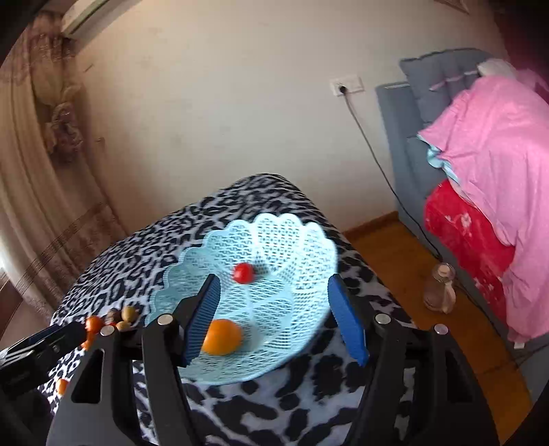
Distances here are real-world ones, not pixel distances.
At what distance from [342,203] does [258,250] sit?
1.01 m

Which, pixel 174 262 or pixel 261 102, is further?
pixel 261 102

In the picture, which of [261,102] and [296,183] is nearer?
[261,102]

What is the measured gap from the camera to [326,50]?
2.561 feet

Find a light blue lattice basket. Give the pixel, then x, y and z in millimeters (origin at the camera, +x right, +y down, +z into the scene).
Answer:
(292, 239), at (25, 18, 257)

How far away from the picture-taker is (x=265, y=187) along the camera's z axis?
19.80 inches

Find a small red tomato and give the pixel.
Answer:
(244, 272)

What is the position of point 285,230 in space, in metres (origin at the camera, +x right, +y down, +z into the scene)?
(0.018, 0.006, 0.262)

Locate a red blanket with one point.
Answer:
[463,226]

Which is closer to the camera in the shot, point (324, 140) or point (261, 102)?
point (261, 102)

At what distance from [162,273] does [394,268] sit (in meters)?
1.07

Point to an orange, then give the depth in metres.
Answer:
(221, 337), 0.174 metres

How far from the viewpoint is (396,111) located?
0.83 m

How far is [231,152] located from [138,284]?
821 mm

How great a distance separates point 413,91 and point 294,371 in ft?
4.01

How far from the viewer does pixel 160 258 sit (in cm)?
39.7

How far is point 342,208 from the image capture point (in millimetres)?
1199

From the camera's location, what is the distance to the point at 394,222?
1251 mm

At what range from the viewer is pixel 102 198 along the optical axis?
989 mm

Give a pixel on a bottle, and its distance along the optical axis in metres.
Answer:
[441, 288], 0.619 metres

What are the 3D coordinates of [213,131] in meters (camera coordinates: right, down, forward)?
(-0.291, -0.465, 0.950)

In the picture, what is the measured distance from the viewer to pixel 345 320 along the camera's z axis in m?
0.09
